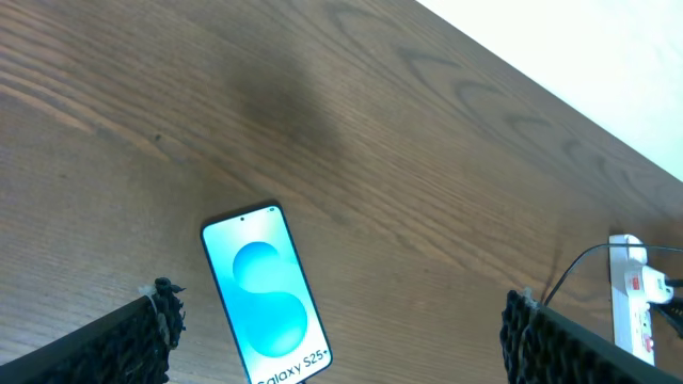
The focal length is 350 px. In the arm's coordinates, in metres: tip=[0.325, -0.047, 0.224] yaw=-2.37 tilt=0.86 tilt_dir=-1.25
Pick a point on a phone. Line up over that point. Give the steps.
Phone: pixel (259, 277)
Going straight down, the gripper lands at: (220, 301)
Offset right in the image ≈ 0.031 m
Offset up in the image ≈ 0.020 m
Image right, in the arm's axes = (cos(yaw), sin(yaw)) = (cos(-2.37), sin(-2.37)) = (-0.717, -0.697)
Image up, in the arm's axes = (-sin(yaw), cos(yaw)) = (0.697, -0.717)
Move = offset right × image right + offset up × image up = 0.031 × (-0.717, -0.697) + 0.020 × (0.697, -0.717) = (-0.008, -0.036) m
Goal = tip + move = (0.325, -0.047) + (-0.008, -0.036) = (0.317, -0.083) m
Length of the move = √((-0.008)² + (-0.036)²) = 0.037 m
Lined up before moving (within 0.02 m)? 0.037 ≥ 0.02, so no
